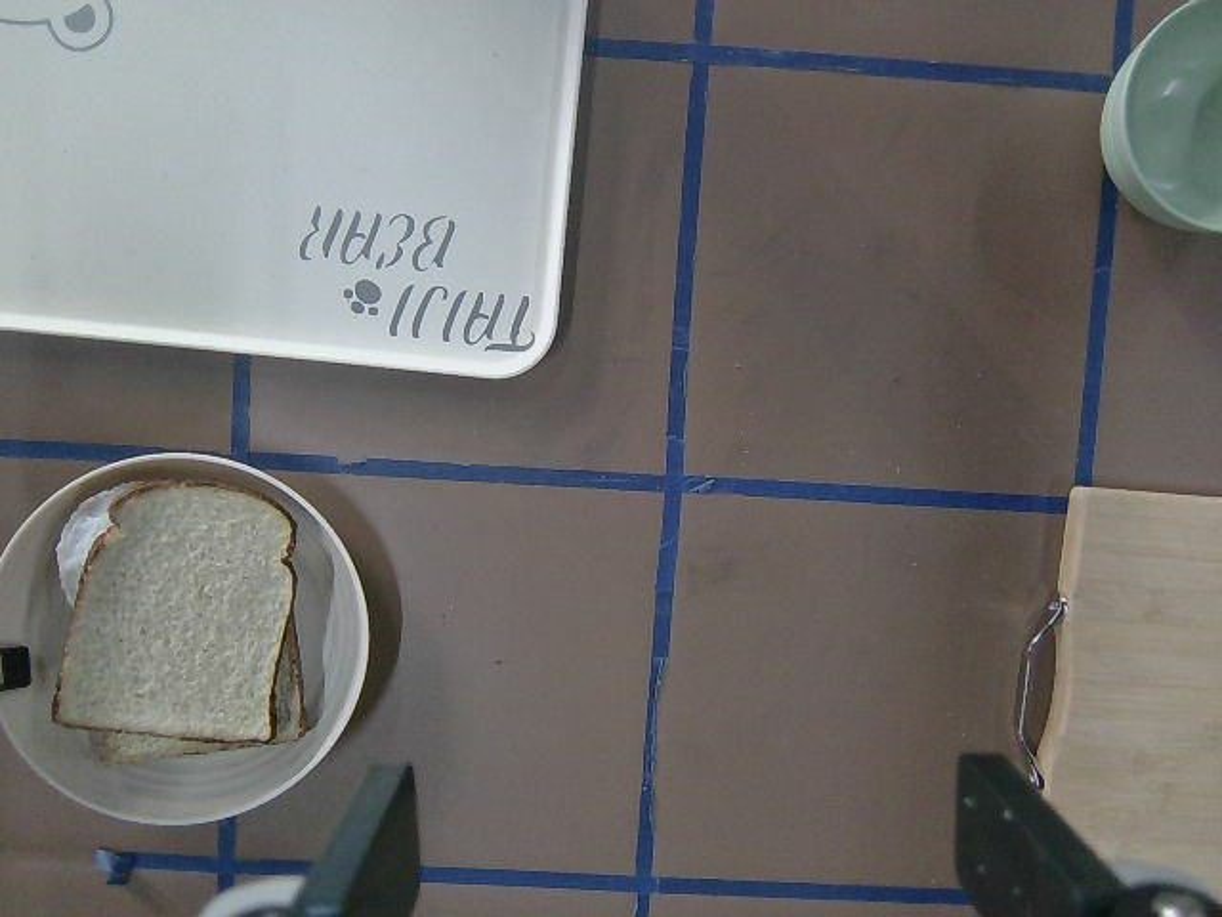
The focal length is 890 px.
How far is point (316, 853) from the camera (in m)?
0.518
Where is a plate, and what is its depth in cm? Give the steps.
Pixel: (201, 788)
Edges: (184, 453), (184, 824)
Apparent size = 824 - 453 = 371 px
Real size ~ 20.5 cm
Distance from the camera = focal length * real size / apparent size = 890 * 20.5 / 371 = 49.2 cm
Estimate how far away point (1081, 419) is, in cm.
50.8
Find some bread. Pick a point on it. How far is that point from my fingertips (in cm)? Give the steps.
Where the fingertips would meet: pixel (680, 778), depth ~ 16.0 cm
Bread: pixel (180, 629), depth ~ 46.9 cm
Forward = object depth - fingertip depth = 46.9 - 16.0 = 30.9 cm
Right of the fingertips ~ -24.2 cm
Down from the fingertips ~ 3.3 cm
Distance = sqrt(forward**2 + right**2 + down**2) = sqrt(30.9**2 + (-24.2)**2 + 3.3**2) = 39.4 cm
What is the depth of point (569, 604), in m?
0.510
